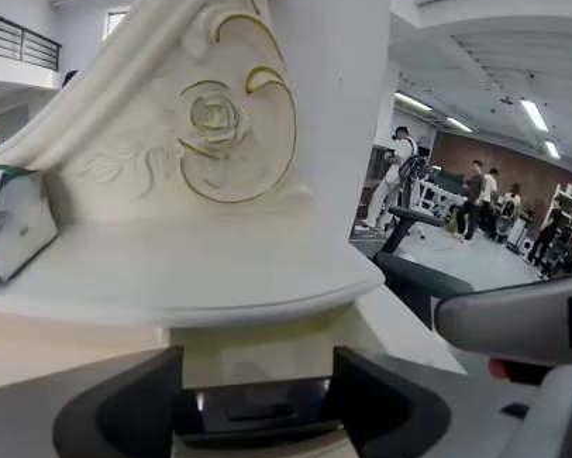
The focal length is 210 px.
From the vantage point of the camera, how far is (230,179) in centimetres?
20.7

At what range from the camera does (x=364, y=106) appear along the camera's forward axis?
0.903 feet

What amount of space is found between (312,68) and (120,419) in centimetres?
32.0

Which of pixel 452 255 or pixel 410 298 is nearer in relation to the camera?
pixel 410 298

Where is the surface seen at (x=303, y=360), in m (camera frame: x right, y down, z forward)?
(0.017, 0.110, 0.161)

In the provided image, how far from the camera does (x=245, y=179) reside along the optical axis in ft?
0.70

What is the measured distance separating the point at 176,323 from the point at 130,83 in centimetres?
18.9

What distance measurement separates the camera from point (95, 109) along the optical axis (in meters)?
0.12

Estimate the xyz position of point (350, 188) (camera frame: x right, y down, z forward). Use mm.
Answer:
(97, -62, 320)

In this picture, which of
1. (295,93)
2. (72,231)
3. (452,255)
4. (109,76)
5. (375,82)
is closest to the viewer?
(109,76)

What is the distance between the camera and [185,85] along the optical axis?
0.504 ft

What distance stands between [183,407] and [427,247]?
392.9cm

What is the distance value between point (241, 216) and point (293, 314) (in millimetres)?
132

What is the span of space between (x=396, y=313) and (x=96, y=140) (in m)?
0.38

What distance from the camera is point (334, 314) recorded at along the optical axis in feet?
0.58

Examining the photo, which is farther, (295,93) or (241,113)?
(295,93)

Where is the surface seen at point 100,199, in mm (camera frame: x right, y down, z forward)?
(-182, -34, 165)

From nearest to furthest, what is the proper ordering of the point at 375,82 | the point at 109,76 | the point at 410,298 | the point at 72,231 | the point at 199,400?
the point at 199,400 < the point at 109,76 < the point at 72,231 < the point at 375,82 < the point at 410,298

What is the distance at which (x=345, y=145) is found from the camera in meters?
0.29

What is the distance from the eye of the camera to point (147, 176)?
6.91 inches

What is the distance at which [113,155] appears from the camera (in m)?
0.16

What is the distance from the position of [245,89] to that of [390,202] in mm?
3547

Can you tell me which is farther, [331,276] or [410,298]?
[410,298]
